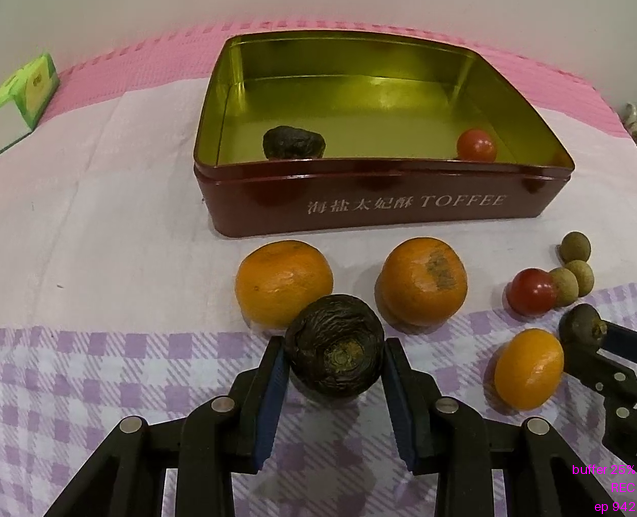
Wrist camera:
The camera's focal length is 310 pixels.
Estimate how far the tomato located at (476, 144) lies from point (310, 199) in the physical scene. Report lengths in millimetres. 128
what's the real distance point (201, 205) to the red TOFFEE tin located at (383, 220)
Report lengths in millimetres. 107
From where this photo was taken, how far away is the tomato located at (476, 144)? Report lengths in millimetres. 185
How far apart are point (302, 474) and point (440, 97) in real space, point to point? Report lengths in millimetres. 312
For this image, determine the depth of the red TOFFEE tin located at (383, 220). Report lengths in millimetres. 170
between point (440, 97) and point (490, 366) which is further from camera point (440, 97)
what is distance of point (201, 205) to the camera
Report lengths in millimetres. 177
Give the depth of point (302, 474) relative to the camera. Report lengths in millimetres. 111
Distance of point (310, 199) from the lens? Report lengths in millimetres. 148
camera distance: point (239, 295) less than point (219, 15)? yes
